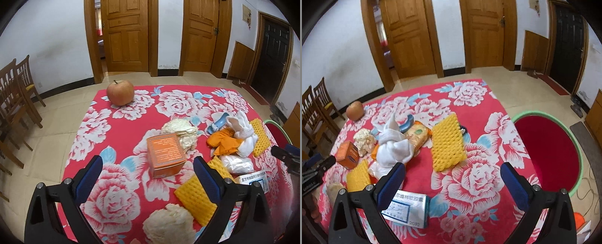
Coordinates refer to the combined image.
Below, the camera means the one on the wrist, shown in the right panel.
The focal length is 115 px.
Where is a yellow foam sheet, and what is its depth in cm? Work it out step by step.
Position in the image: (448, 142)
Opposite edges: (448, 114), (448, 168)
Span in pixels = 168 - 114 = 54 px
Real span: about 8.7 cm
Distance from the camera = focal length * real span / span in pixels = 115 * 8.7 / 54 = 18.5 cm
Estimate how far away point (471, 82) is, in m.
0.354
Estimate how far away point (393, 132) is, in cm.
15.2
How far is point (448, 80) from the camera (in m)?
1.597
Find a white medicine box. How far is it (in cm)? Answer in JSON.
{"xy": [408, 210], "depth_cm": 11.5}
